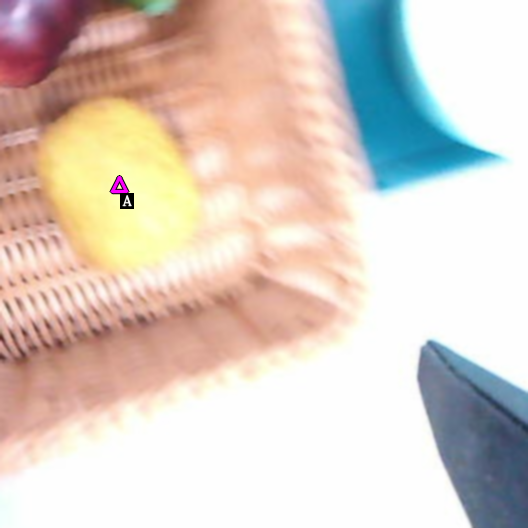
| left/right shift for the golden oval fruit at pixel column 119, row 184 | 2 centimeters to the left |
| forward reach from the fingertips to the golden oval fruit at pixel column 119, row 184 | 12 centimeters |
